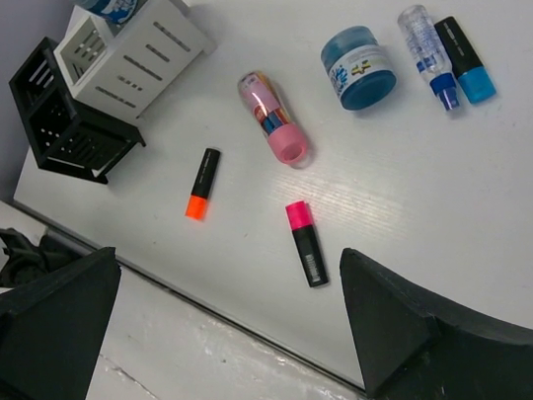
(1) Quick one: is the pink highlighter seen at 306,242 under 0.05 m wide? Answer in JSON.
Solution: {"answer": true}
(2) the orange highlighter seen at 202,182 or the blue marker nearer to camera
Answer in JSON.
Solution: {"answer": "blue marker"}
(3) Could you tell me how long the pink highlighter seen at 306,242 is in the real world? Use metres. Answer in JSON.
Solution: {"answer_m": 0.104}
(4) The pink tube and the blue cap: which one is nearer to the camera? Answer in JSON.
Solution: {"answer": "blue cap"}
